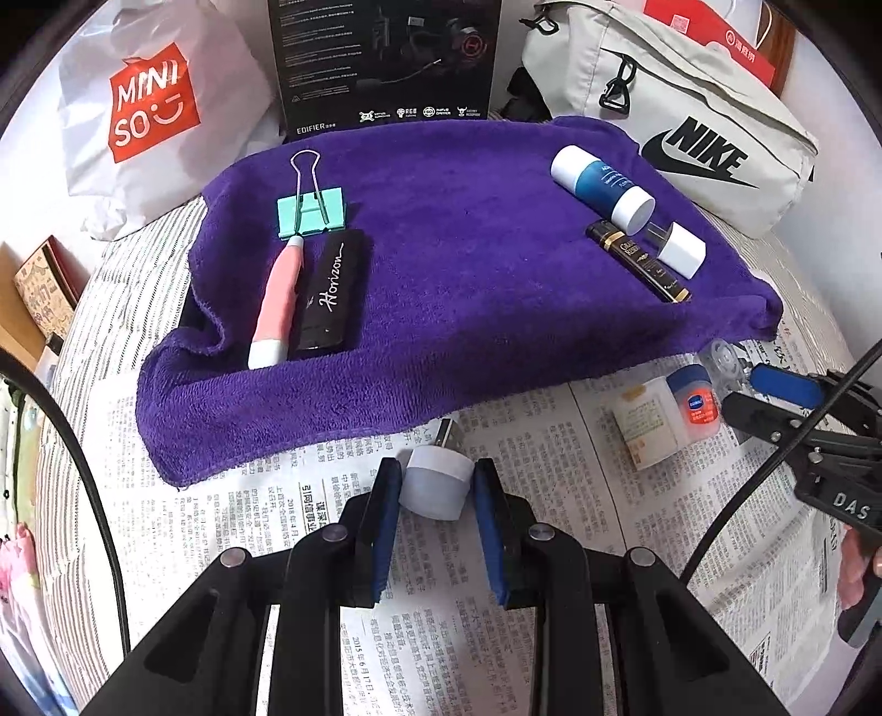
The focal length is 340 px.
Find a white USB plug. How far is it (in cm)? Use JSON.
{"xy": [436, 488], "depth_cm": 10.8}
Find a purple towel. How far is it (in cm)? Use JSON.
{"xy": [452, 265], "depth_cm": 17.1}
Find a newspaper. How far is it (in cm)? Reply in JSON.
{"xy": [570, 495], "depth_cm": 12.4}
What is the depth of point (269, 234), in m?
0.181
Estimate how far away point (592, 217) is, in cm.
19.9
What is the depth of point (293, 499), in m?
0.120
